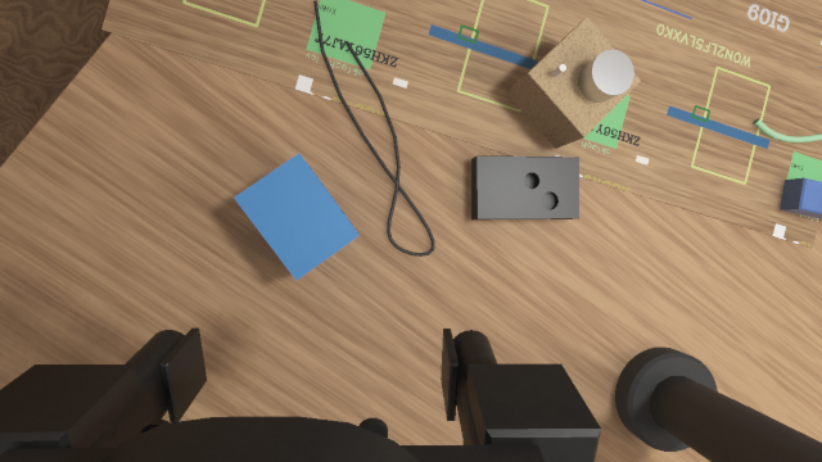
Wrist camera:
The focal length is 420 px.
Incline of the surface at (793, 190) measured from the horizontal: 90°
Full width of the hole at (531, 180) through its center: 14 mm
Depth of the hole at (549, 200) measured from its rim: 7 mm
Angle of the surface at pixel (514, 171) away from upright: 90°
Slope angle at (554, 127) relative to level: 90°
